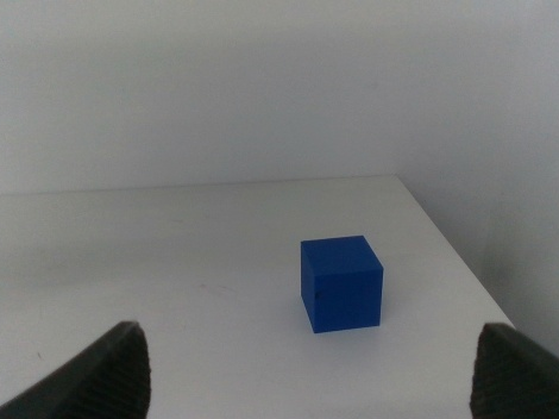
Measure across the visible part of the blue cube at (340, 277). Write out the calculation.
Actual span ≈ 6.8 cm
Edge pixels: (337, 239), (346, 329)
Span in pixels = √((346 − 337)² + (329 − 239)²) = 90 px
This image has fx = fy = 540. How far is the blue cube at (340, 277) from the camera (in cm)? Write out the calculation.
Distance from the camera = focal length × actual span / span in pixels = 540 × 6.8 / 90 = 40.8 cm
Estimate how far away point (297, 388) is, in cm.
35.0
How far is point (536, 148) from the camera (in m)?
0.602
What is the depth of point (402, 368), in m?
0.366
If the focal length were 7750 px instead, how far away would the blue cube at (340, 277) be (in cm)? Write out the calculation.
Distance from the camera = focal length × actual span / span in pixels = 7750 × 6.8 / 90 = 585.6 cm
